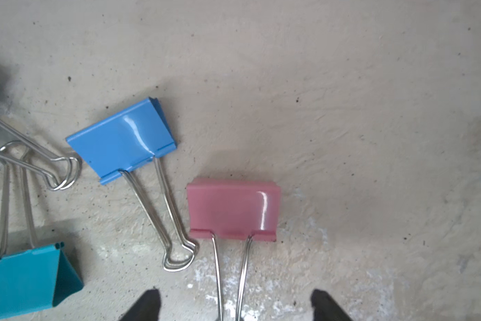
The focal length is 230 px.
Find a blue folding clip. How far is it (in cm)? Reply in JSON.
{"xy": [130, 140], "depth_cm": 13.7}
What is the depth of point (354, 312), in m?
0.146
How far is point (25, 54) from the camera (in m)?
0.154
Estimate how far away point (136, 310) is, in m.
0.081
